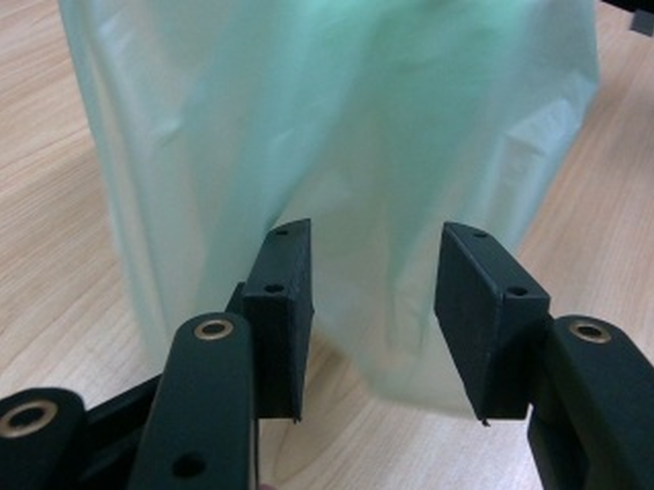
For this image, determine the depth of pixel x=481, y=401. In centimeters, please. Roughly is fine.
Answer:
8 centimeters
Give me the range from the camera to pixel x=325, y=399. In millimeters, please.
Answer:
188 millimeters
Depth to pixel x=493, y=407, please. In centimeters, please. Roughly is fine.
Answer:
8 centimeters
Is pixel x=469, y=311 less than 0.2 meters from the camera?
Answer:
Yes
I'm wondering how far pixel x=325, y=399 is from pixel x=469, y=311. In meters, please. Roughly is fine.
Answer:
0.12 meters
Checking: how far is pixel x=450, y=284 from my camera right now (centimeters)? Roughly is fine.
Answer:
10 centimeters
